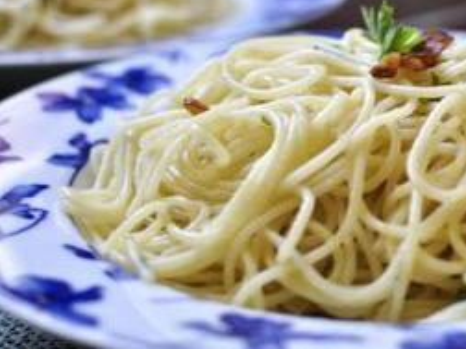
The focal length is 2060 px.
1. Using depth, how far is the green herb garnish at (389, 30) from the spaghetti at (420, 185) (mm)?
61 millimetres.
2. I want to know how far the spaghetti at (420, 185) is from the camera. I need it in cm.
55.4 centimetres.
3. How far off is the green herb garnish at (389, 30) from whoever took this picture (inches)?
23.5 inches.
